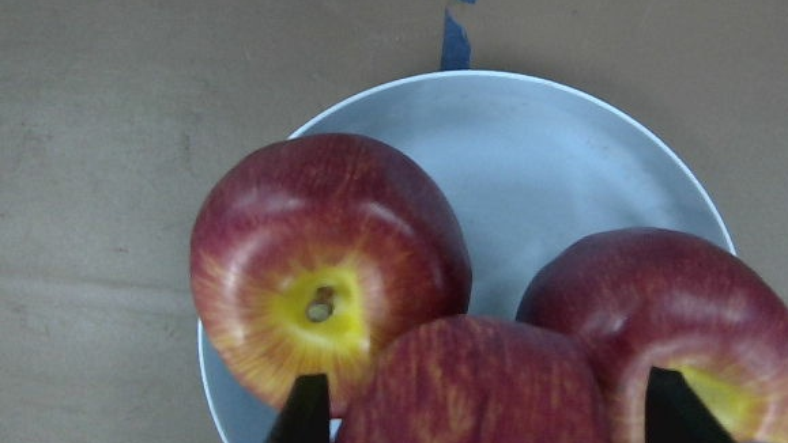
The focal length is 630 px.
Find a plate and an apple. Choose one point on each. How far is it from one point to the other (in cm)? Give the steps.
Plate: pixel (545, 148), depth ≈ 21.2 cm
Apple: pixel (468, 406), depth ≈ 11.7 cm
Gap across the image ≈ 5.8 cm
Depth gap = 21.2 − 11.7 = 9.5 cm
Distance = √(gap across the image² + depth gap²) = √(5.8² + 9.5²) = 11.1 cm
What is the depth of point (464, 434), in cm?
11.3
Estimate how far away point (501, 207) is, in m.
0.22
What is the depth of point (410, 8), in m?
0.21
